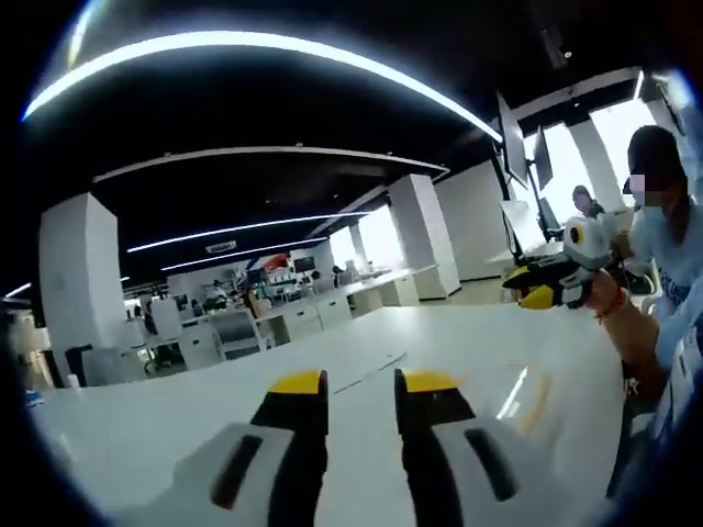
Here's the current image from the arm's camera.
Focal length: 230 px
Prompt: Camera distance of pixel <497, 281>, in meters?
Response: 4.18

Prompt: I'd like to know which is nearer the camera: pixel <268, 323> or pixel <383, 206>.
Response: pixel <268, 323>

Prompt: Pixel <546, 178> vs pixel <263, 158>: is the first one farther from the camera? True or false?
Response: false

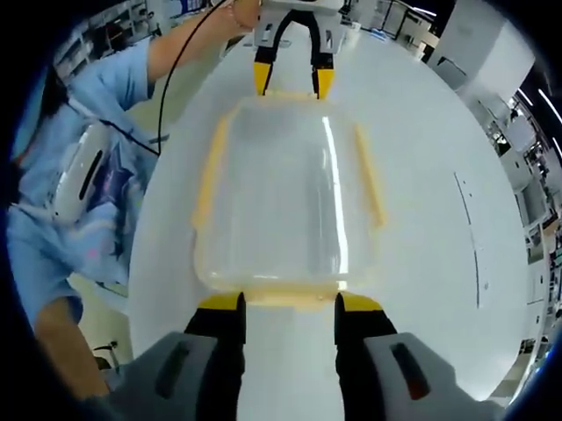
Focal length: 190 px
Prompt: Camera distance of pixel <183, 253>, in meters?
Response: 0.17

Prompt: I'd like to know which is nearer the camera: pixel <133, 203> or pixel <144, 295>.
Response: pixel <144, 295>

Prompt: Pixel <279, 339> vs pixel <417, 131>: is the first one farther from the camera? True or false?
Response: false

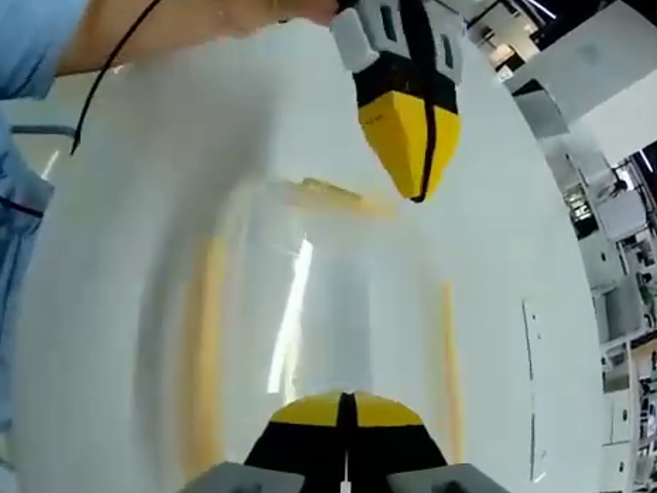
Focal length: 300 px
Prompt: Camera distance of pixel <144, 170>, in meters?
Response: 0.19

Prompt: I'd like to know which is nearer the camera: pixel <420, 129> or pixel <199, 149>.
Response: pixel <420, 129>

Prompt: Pixel <461, 177> vs pixel <297, 93>: is the first one farther from the camera? True or false?
Response: true

